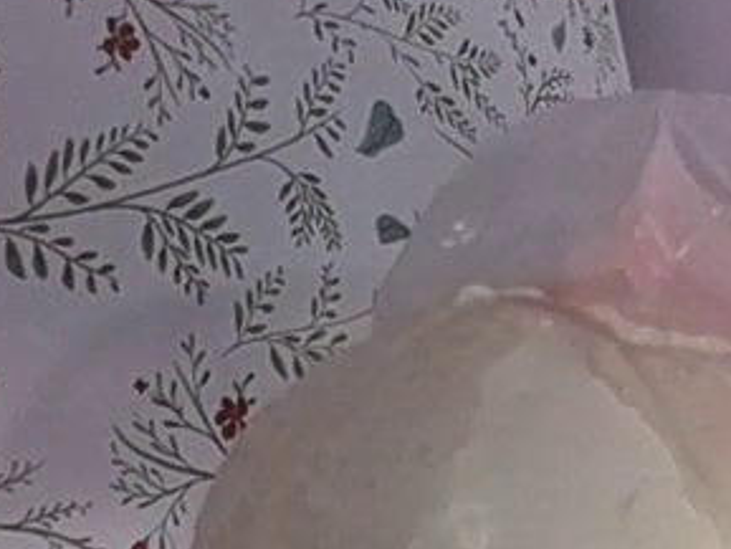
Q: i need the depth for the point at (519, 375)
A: 78 millimetres
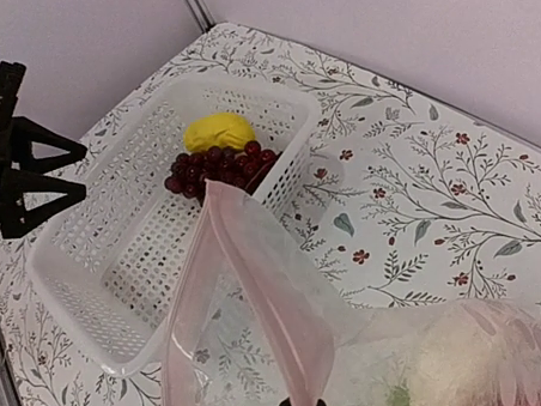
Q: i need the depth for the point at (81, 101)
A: 790 millimetres
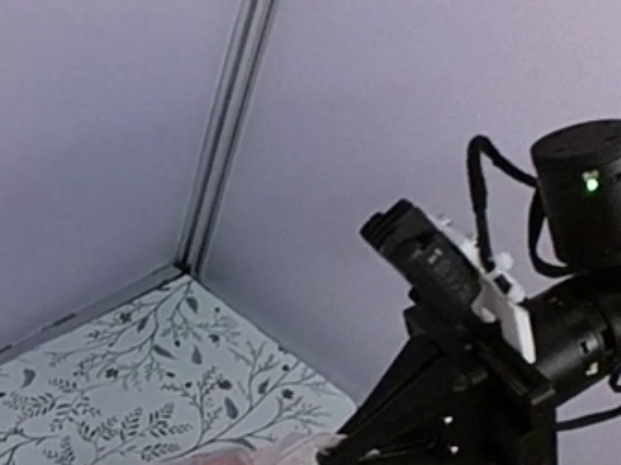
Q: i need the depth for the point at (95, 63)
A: 551 millimetres
